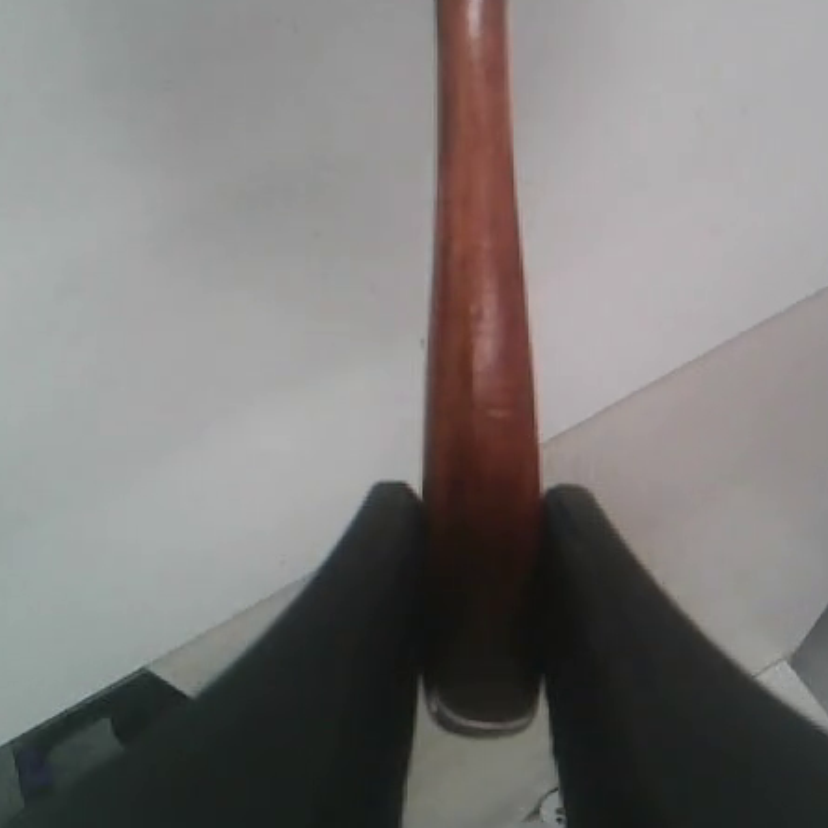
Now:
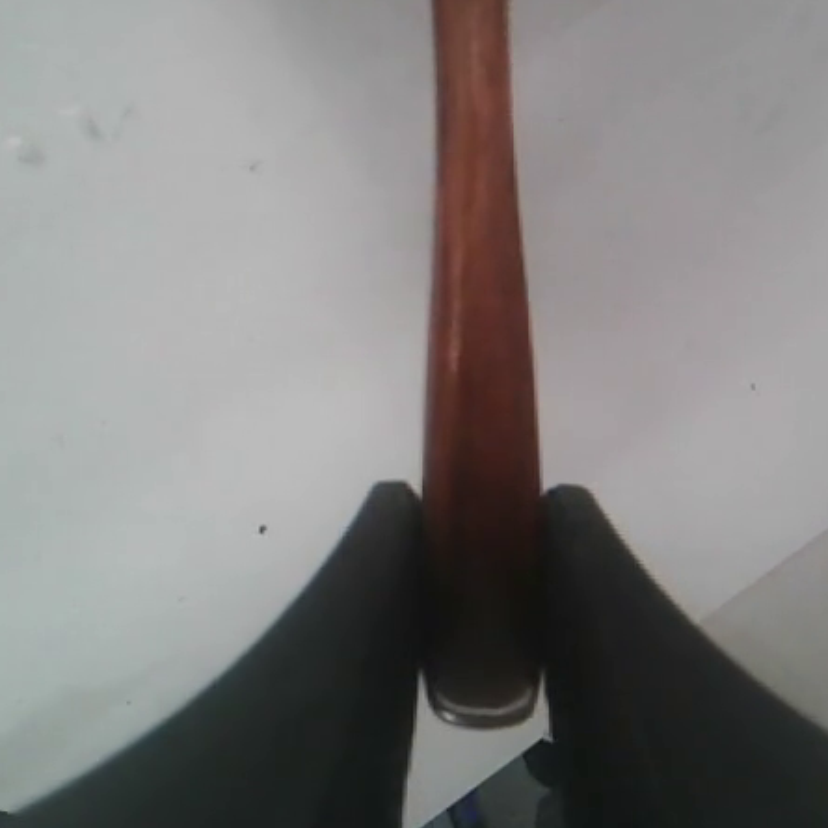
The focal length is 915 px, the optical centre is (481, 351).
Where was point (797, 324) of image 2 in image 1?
hidden
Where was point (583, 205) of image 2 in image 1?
[297, 120]
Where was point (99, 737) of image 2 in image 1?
out of view
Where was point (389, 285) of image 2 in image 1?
[80, 141]
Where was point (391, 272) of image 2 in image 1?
[85, 127]
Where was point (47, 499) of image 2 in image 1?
out of view
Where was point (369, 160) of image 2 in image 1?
[85, 1]
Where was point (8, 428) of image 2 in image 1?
out of view
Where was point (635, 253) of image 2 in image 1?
[337, 183]
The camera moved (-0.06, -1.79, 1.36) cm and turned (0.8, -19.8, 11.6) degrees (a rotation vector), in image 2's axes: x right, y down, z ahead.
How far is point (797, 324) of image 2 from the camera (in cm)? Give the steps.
Match in image 1: hidden, so can't triangulate
Depth ~ 30.2 cm
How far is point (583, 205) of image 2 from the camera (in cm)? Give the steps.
Match in image 1: (297, 120)
Lens distortion: small
With the camera's turn undone = (297, 120) rotated by (-0.8, 19.8, -11.6) degrees = (574, 146)
Disparity in y = 146 - 205 = -59 px
Pixels from centre = 146 - 351 = -205 px
Depth = (focal length * move down - pixels from centre * move ahead) / disparity = (915 * (-1.79) - (-205) * 1.36) / (-59) = (-1637.85 - (-278.8)) / (-59) = -1359.05 / (-59) = 23.0 cm
